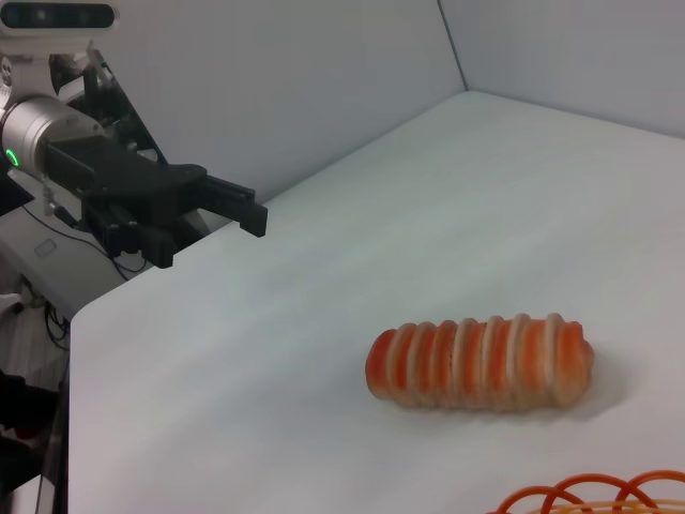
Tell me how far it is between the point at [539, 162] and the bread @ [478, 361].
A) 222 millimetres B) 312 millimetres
B)
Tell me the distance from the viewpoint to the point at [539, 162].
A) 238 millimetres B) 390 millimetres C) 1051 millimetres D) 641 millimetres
D)
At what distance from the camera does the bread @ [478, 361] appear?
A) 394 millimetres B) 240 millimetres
A)
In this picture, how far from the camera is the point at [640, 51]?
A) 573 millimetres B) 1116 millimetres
A)
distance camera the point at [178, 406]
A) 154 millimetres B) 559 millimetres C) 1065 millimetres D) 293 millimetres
B)
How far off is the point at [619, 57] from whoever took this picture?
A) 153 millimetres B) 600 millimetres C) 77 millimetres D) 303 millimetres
B)
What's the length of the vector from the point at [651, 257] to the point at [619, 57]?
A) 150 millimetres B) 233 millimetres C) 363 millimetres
B)
